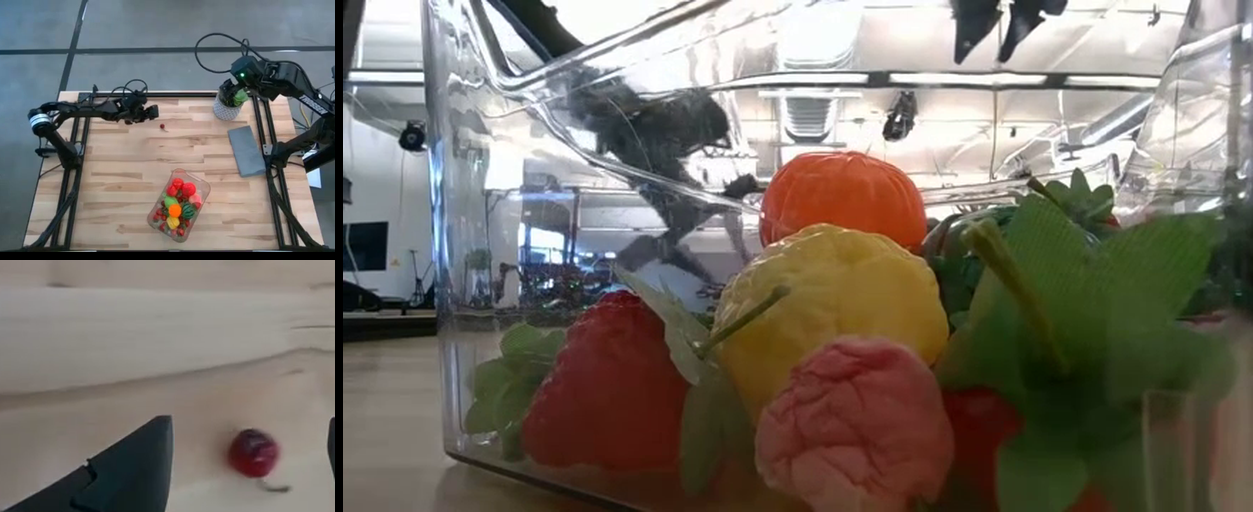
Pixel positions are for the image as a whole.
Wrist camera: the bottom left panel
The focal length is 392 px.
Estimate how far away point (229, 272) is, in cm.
19.3
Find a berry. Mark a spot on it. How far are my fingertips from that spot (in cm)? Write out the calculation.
Where the fingertips would meet: at (252, 433), depth ~ 11.0 cm
Berry: at (252, 453), depth ~ 17.9 cm
Forward = object depth - fingertip depth = 17.9 - 11.0 = 6.9 cm
Right of the fingertips ~ 0.6 cm
Down from the fingertips ~ 2.1 cm
Distance = sqrt(forward**2 + right**2 + down**2) = sqrt(6.9**2 + 0.6**2 + 2.1**2) = 7.2 cm
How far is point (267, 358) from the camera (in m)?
0.204
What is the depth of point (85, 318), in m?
0.154
